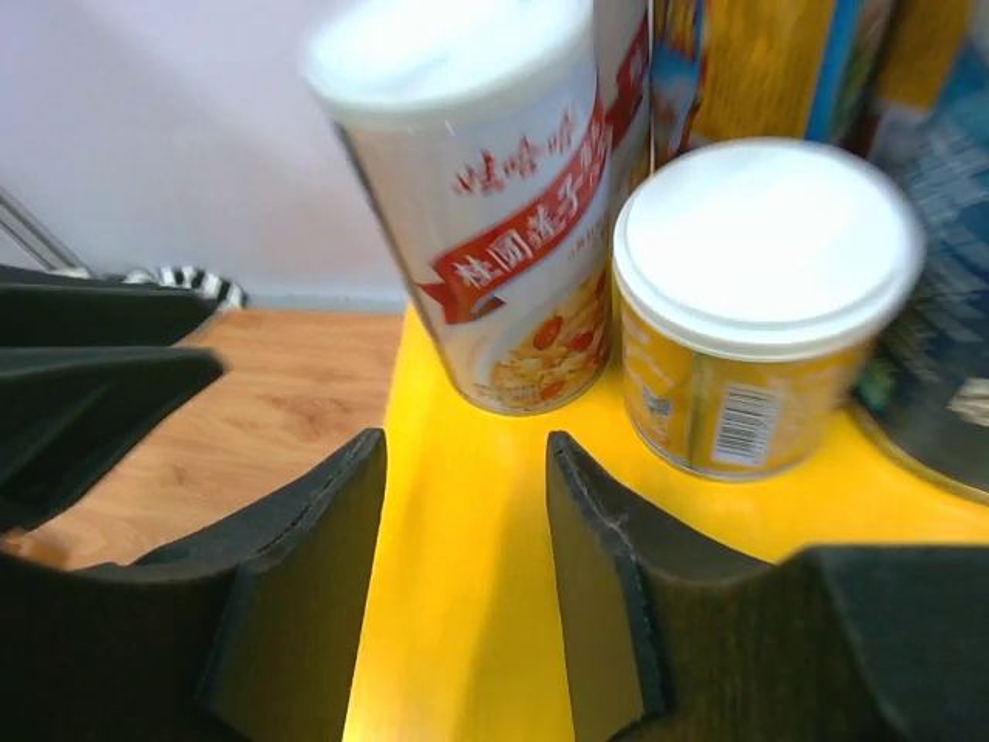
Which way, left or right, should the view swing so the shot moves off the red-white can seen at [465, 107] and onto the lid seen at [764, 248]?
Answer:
Right.
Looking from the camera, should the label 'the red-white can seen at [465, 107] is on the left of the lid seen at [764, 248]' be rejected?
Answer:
No.
